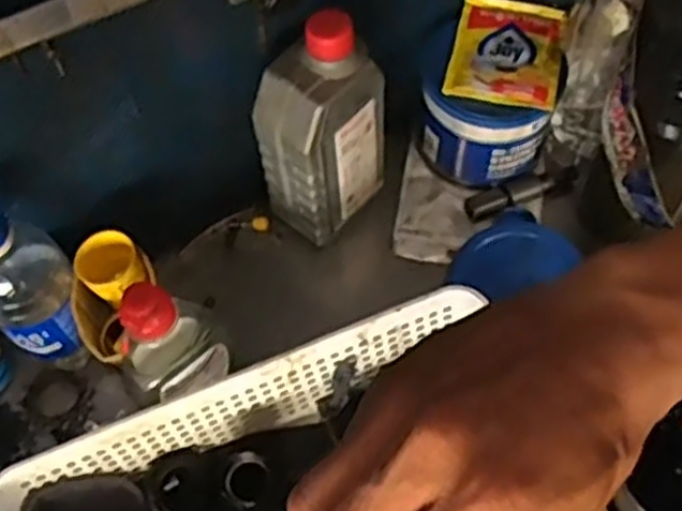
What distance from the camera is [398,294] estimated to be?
2.255 ft

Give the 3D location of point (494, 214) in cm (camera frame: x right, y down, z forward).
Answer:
(11.9, -3.2, 65.4)

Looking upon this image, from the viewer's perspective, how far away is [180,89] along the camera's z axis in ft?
1.825

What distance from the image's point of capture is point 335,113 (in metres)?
0.534

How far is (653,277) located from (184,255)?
422mm

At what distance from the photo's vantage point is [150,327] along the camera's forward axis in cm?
46.9

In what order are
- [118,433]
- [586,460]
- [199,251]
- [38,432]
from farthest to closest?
[199,251] → [38,432] → [118,433] → [586,460]

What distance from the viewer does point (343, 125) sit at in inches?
22.16

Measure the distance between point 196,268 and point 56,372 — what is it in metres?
0.128

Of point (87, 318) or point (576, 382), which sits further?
point (87, 318)

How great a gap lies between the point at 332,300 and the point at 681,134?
289 millimetres

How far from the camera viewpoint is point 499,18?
639 millimetres

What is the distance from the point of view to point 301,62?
54.3cm

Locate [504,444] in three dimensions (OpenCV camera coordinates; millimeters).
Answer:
(47, 55, 243)

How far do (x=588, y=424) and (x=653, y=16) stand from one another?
1.007 feet

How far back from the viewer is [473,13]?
2.100 ft

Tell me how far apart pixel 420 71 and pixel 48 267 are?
297 mm

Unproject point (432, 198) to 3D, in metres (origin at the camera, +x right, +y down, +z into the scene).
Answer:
(0.072, -0.045, 0.666)

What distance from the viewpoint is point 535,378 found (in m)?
0.264

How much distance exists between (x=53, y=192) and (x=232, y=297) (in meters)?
0.167

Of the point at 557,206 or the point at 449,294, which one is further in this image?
the point at 557,206

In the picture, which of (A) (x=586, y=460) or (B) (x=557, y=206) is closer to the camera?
(A) (x=586, y=460)

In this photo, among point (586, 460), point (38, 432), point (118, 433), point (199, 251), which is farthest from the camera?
point (199, 251)
